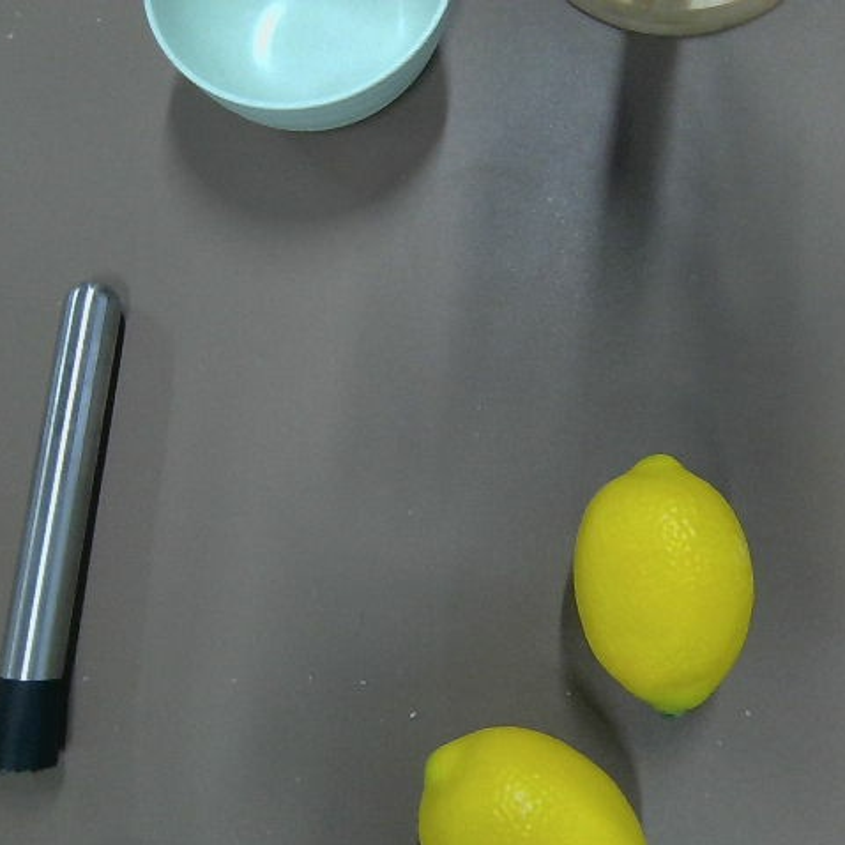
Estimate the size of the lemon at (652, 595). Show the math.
Real span ≈ 7.3 cm
Edge pixels: (602, 663), (724, 501)
Span in the image = √((724 − 602)² + (663 − 501)²) = 203 px
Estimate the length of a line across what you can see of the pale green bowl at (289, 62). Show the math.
Real span ≈ 10.5 cm
Edge pixels: (174, 65), (425, 65)
Span in the image = 425 − 174 = 251 px
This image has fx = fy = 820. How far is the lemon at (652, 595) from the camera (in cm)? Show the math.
Distance = focal length × real span ÷ span in the image = 820 × 7.3 ÷ 203 = 29.5 cm
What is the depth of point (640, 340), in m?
0.358
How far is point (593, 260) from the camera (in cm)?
36.7
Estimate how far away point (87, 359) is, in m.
0.360
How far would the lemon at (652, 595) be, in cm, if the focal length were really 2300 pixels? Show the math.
Distance = focal length × real span ÷ span in the image = 2300 × 7.3 ÷ 203 = 82.7 cm
